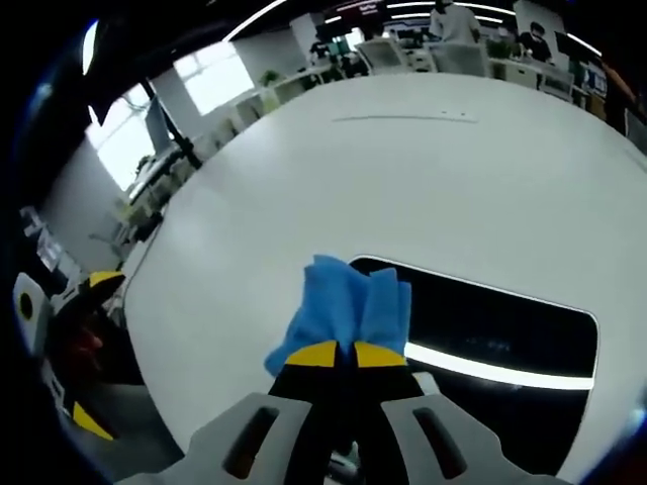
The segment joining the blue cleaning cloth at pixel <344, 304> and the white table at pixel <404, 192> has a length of 13.7 cm.
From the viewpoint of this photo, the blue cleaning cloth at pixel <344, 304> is 11.9 cm away.
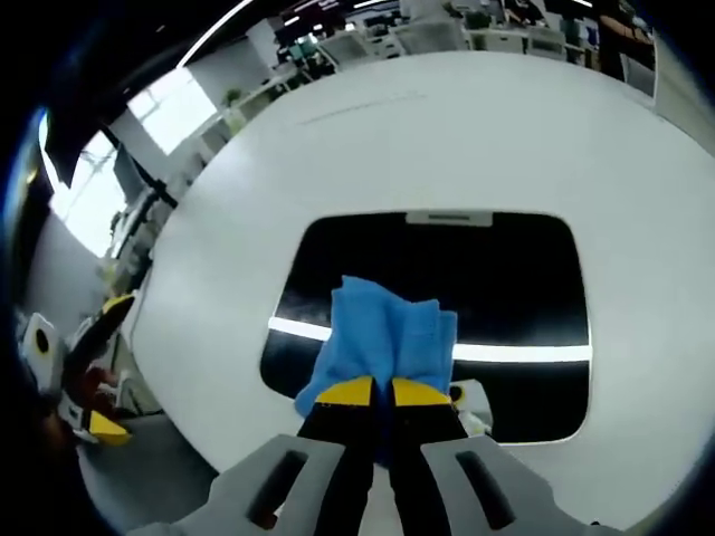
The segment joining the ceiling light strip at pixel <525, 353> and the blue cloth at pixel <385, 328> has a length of 8.3 cm.
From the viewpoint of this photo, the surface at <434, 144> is 23.3 cm away.
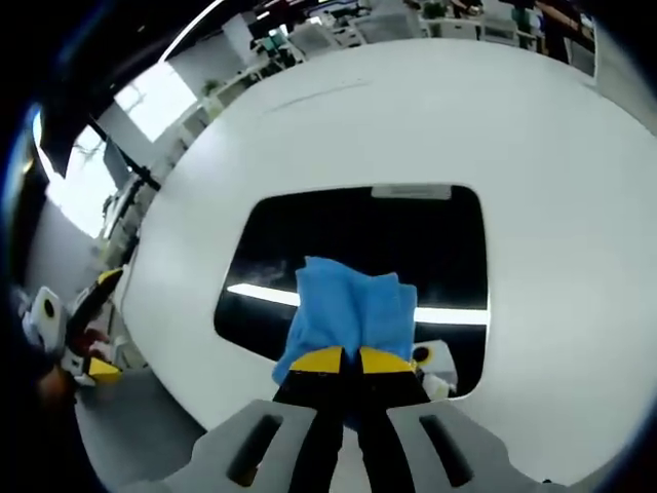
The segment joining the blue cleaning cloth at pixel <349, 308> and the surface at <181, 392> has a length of 24.0 cm.
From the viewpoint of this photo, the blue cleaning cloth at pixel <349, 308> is 11.8 cm away.
